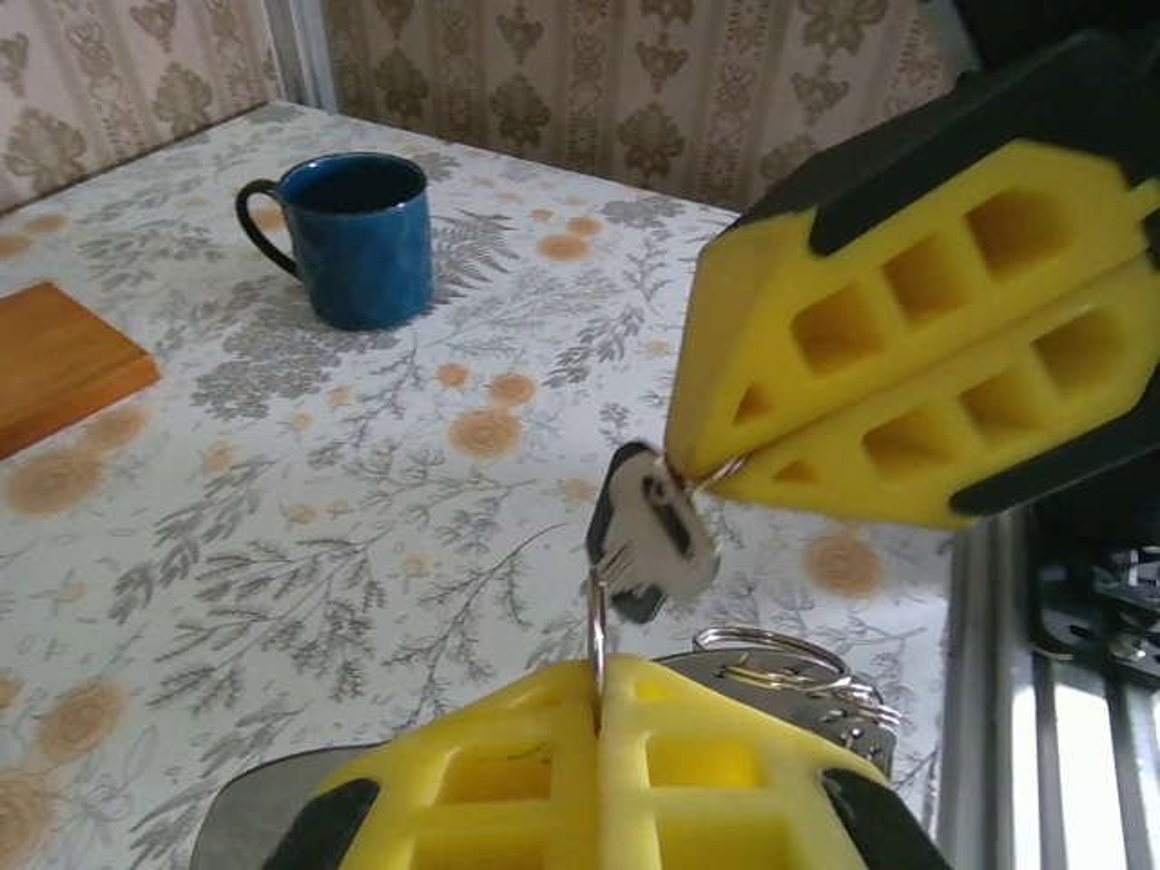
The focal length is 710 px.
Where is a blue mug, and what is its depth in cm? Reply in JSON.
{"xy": [356, 236], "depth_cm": 40.8}
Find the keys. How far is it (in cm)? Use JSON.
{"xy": [649, 541], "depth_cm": 11.3}
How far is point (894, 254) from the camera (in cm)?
8.6
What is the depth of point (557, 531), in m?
0.354
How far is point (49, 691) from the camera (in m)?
0.279
